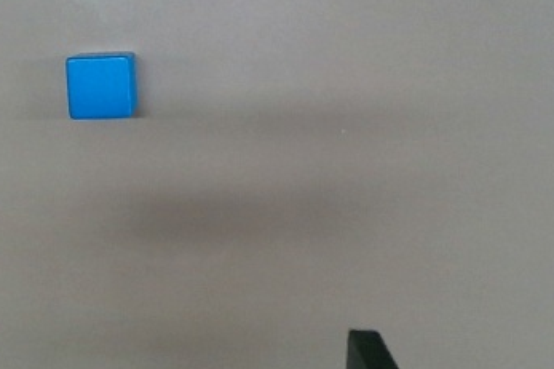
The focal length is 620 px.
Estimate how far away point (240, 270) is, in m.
0.57
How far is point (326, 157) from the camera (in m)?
0.55
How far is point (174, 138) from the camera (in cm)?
54.7
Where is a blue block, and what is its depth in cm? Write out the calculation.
Location: (99, 79)
Opposite edges: (67, 88), (137, 84)
Size in pixels = sqrt((137 - 67)**2 + (88 - 84)**2) = 70 px
Physical size ~ 5.5 cm
Distance = focal length * physical size / size in pixels = 620 * 5.5 / 70 = 48.7 cm
